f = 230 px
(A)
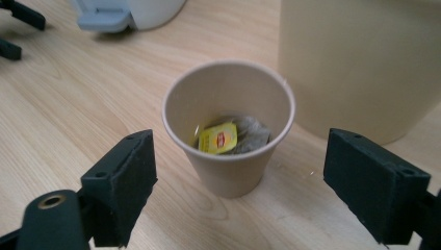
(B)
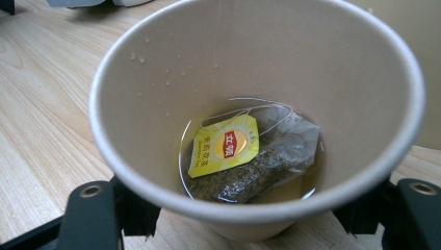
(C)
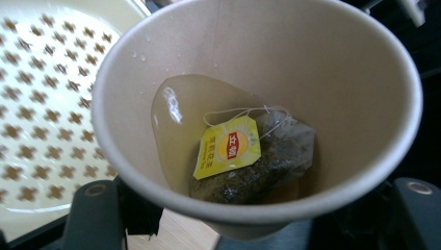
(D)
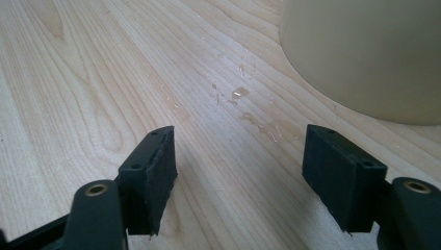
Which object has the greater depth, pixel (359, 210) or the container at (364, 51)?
The container at (364, 51).
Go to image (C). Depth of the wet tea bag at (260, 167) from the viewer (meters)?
Around 0.103 m.
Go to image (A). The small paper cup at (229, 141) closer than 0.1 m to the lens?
No.
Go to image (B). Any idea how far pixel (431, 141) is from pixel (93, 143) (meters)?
Around 0.197 m.
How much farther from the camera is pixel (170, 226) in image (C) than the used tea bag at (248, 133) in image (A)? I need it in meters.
0.067 m.
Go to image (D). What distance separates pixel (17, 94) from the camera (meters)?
Around 0.131 m.
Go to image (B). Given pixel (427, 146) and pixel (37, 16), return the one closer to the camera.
Pixel (427, 146).
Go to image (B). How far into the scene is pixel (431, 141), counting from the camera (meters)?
Around 0.117 m.
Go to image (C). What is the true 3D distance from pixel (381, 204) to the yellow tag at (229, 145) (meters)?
Around 0.072 m.
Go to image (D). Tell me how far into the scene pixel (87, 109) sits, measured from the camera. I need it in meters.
Around 0.125 m.
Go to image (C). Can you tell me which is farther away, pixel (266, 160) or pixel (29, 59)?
Pixel (29, 59).
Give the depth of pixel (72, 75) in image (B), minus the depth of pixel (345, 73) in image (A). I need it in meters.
0.051 m.
